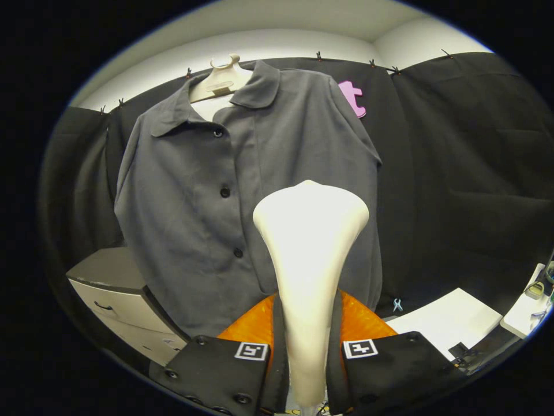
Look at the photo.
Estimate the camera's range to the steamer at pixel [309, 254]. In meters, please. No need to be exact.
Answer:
The z-distance from the camera to the steamer at pixel [309, 254] is 0.13 meters.
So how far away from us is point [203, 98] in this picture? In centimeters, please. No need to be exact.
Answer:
The z-distance from the camera to point [203, 98] is 26 centimeters.
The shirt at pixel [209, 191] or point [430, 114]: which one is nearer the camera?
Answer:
Looking at the shirt at pixel [209, 191] and point [430, 114], what sits nearer the lens is the shirt at pixel [209, 191].
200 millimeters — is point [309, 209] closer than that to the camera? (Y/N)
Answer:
Y
